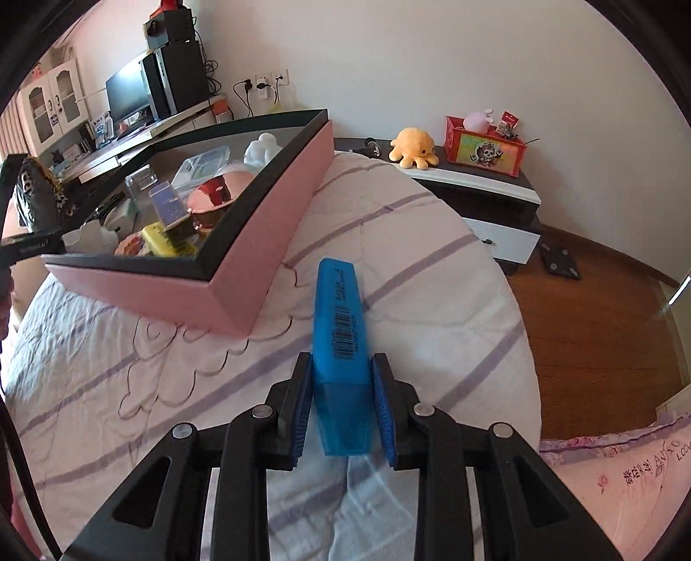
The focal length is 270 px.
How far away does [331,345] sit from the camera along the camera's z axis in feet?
0.36

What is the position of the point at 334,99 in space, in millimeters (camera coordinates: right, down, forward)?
(-28, -910, 993)

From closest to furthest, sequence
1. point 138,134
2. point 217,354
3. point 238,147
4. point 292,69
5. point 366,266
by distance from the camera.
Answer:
point 217,354 → point 366,266 → point 238,147 → point 138,134 → point 292,69

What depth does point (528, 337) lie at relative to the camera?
859 mm

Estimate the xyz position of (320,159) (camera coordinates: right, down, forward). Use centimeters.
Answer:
(-1.8, -12.7, 22.4)

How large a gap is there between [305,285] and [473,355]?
0.10 m

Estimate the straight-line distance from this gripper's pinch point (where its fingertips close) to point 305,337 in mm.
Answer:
25

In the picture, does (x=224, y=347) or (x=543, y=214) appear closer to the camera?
(x=224, y=347)

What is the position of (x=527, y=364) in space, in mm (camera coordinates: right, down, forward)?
(101, 37, 115)

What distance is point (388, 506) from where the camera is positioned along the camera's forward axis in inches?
3.18

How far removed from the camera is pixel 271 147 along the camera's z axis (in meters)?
0.18

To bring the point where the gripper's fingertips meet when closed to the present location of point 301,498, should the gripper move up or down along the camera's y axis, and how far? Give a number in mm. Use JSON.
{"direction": "down", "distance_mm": 47}

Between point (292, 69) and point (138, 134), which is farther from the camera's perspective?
point (292, 69)

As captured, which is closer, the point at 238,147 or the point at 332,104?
the point at 238,147

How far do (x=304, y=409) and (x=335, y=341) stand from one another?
0.04 meters

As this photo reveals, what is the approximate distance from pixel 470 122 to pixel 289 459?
1188 millimetres

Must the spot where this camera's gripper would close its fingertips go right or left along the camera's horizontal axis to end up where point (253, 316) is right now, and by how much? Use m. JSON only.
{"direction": "left", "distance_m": 0.049}

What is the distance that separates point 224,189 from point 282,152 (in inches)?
1.95

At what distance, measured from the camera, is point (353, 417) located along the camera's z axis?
0.306 feet

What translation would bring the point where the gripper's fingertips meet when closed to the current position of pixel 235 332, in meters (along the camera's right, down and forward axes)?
(-0.057, -0.017, 0.004)

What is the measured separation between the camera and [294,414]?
74 mm

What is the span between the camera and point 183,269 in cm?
10.2

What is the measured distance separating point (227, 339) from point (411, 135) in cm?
98.4

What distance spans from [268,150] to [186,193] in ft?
0.29

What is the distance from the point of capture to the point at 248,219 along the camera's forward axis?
0.13 m

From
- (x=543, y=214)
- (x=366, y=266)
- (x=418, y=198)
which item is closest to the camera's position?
(x=366, y=266)

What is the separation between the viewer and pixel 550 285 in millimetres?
1006
